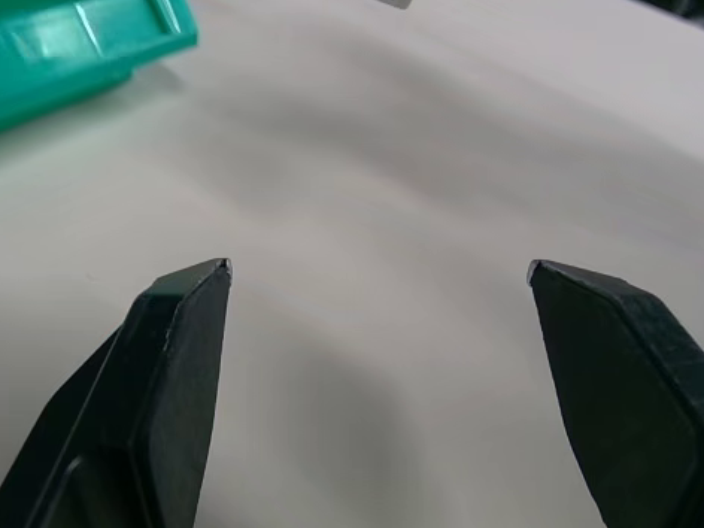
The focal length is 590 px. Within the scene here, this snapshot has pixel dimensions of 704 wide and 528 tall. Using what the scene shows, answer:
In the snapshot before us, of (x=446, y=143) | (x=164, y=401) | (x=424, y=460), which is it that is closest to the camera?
(x=164, y=401)

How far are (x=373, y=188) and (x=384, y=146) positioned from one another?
3.0 centimetres

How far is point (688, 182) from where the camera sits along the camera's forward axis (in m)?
0.29

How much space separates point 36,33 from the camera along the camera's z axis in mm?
175

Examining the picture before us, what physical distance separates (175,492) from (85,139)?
0.17m

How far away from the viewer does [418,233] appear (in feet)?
0.70

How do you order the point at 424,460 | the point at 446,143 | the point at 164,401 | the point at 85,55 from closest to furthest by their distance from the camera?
the point at 164,401, the point at 424,460, the point at 85,55, the point at 446,143

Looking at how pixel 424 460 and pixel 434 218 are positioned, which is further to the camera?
pixel 434 218

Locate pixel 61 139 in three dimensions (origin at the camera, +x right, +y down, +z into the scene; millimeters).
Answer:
(-101, -43, 199)

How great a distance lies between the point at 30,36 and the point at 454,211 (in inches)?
6.14

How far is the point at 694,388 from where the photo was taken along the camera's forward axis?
0.212ft

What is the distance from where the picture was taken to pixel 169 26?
21.0cm

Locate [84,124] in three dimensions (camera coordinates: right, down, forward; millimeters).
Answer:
(-97, -51, 208)

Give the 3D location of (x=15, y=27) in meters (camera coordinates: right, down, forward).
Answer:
(-0.102, -0.072, 0.171)

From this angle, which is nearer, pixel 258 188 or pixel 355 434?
pixel 355 434

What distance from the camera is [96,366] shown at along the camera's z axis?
6.7cm

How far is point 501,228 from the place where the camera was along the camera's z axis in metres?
0.23

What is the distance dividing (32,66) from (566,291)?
0.551 ft

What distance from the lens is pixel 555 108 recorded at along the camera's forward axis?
0.32 metres

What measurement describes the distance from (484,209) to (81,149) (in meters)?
0.15

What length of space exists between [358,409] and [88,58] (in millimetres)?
142

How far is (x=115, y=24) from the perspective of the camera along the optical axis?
0.20 metres
